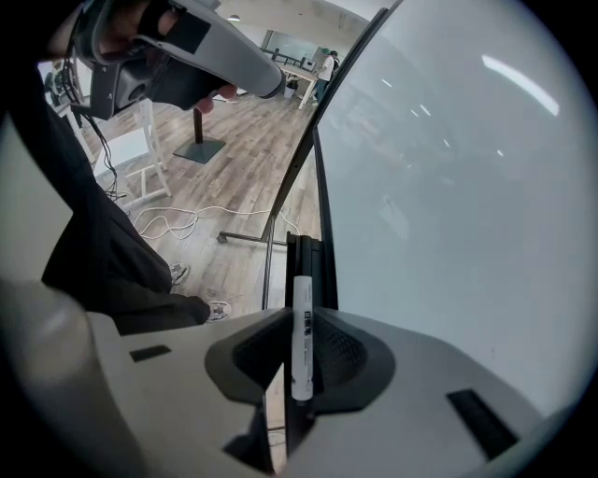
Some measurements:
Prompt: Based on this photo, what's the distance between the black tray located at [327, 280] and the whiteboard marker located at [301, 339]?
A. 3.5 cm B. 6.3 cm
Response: B

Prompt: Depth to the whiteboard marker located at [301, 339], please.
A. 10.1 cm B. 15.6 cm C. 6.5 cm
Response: A

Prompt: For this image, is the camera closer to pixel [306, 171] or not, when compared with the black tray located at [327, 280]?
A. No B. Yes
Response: A

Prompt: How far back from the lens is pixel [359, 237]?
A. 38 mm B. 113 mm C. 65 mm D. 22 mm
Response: B

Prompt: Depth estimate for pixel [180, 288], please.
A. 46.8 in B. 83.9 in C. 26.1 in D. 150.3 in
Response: C

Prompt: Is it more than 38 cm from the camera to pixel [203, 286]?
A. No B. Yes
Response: B

